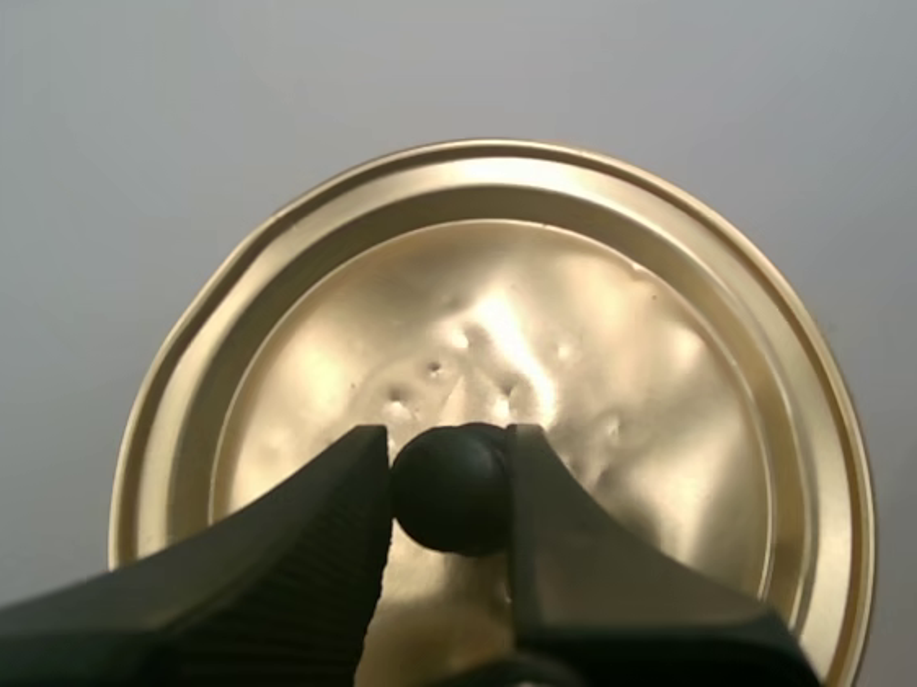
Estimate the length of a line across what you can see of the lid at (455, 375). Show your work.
Physical size ≈ 15.6 cm
Edges: (175, 329), (860, 442)
Apparent size = sqrt((860 - 175)^2 + (442 - 329)^2) = 694 px
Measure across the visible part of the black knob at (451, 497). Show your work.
Physical size ≈ 2.2 cm
Edges: (451, 428), (451, 552)
Apparent size = 552 - 428 = 124 px
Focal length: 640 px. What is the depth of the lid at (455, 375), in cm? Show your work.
Distance = focal length * physical size / apparent size = 640 * 15.6 / 694 = 14.4 cm
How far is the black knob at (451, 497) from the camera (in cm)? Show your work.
Distance = focal length * physical size / apparent size = 640 * 2.2 / 124 = 11.4 cm
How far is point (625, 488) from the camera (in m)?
0.145
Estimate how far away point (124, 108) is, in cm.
29.2
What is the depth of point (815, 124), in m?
0.348
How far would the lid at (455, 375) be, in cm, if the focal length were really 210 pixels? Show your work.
Distance = focal length * physical size / apparent size = 210 * 15.6 / 694 = 4.7 cm
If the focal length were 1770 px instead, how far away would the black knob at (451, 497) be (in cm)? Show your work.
Distance = focal length * physical size / apparent size = 1770 * 2.2 / 124 = 31.4 cm
